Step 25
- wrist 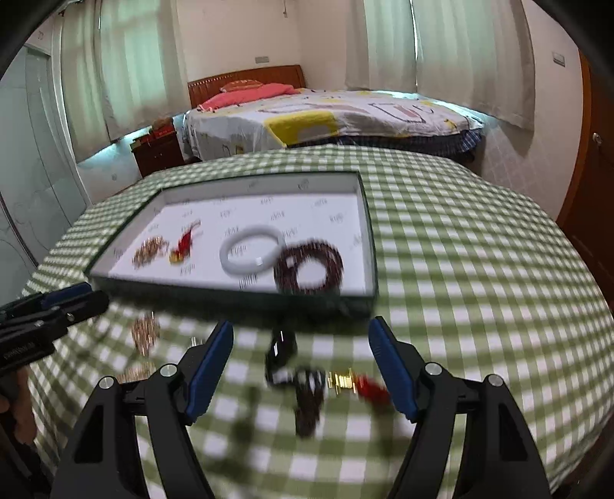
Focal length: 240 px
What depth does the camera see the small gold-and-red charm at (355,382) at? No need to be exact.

132 mm.

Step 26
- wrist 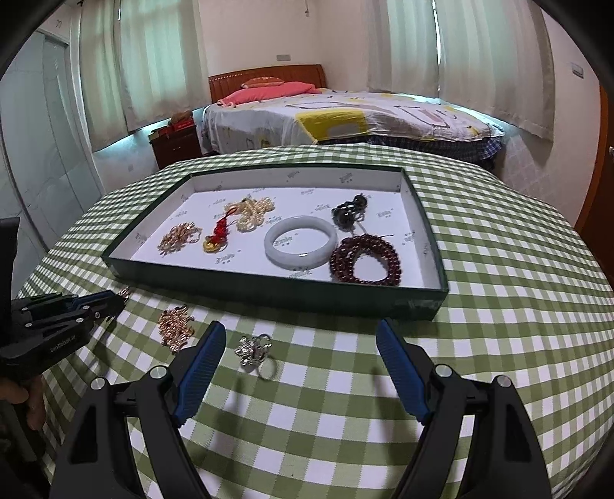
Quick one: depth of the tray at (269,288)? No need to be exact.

153 mm.

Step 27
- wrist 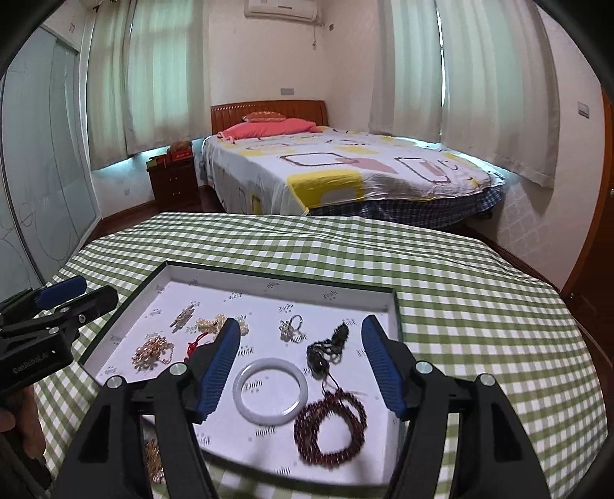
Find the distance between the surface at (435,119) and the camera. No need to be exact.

1245 mm.

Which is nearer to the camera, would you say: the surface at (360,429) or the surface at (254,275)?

The surface at (360,429).

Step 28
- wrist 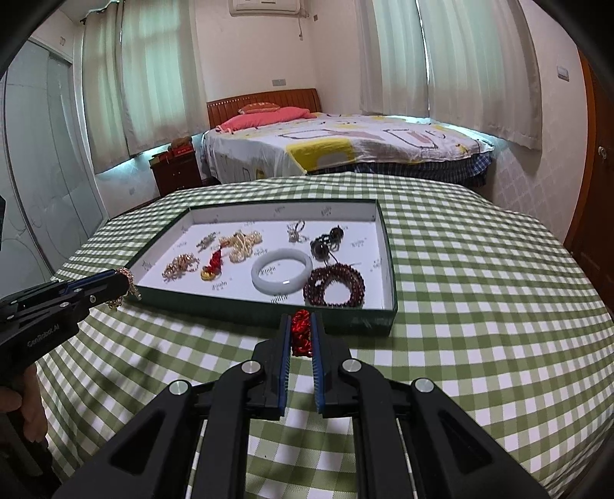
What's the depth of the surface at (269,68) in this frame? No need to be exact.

2014 mm.

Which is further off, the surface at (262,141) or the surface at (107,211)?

The surface at (107,211).

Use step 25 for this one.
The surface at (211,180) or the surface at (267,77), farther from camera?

The surface at (267,77).

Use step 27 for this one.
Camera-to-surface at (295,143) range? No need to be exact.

1216 mm.

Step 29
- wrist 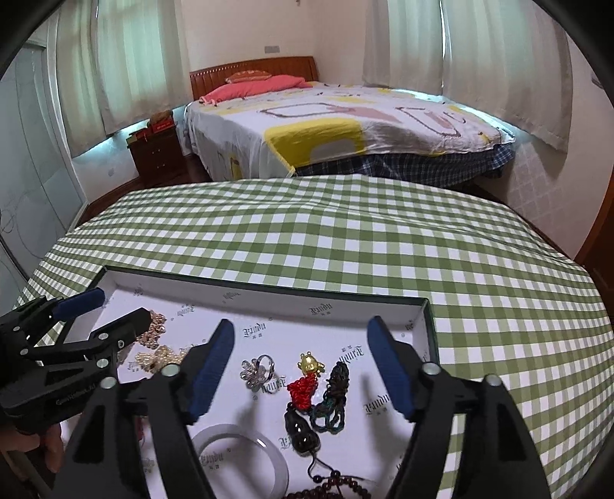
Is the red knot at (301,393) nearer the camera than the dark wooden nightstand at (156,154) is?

Yes.

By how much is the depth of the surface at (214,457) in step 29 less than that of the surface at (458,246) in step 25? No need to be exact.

110 mm.

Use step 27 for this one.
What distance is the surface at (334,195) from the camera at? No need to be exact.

574 mm.

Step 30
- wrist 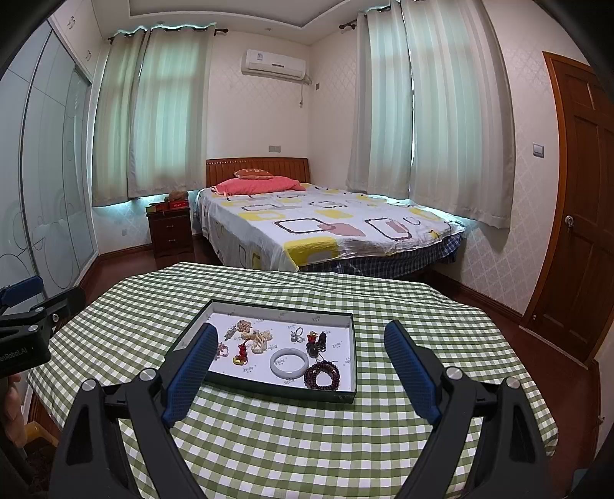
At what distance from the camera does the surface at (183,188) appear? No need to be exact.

2240 mm.

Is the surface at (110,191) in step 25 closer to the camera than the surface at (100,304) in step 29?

No.

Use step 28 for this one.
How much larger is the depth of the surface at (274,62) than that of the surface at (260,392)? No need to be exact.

1920 mm.

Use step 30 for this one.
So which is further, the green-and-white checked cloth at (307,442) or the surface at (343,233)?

The surface at (343,233).

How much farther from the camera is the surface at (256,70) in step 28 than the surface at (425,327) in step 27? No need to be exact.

1721 mm.

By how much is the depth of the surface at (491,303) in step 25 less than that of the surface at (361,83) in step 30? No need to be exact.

1585 mm.

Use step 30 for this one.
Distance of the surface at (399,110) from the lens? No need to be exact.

1538 mm.

